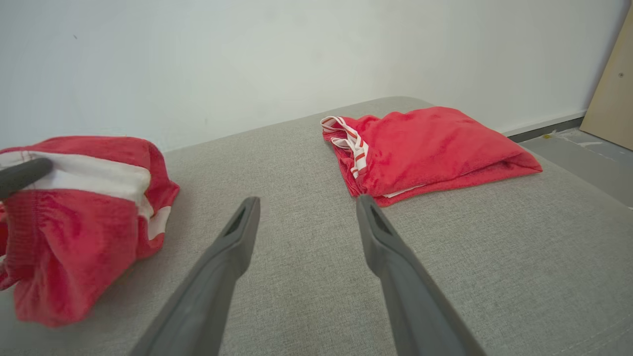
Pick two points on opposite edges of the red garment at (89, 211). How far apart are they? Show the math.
True span ≈ 13.4 cm
Endpoints: (89, 136), (89, 309)
Apparent span = 309 - 136 = 173 px
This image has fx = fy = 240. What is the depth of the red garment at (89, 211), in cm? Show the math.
Distance = focal length · true span / apparent span = 240 · 13.4 / 173 = 18.6 cm
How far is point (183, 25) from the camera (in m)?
0.510
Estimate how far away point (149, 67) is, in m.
0.540
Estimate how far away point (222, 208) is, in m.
0.276
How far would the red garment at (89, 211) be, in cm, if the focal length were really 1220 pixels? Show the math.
Distance = focal length · true span / apparent span = 1220 · 13.4 / 173 = 94.5 cm
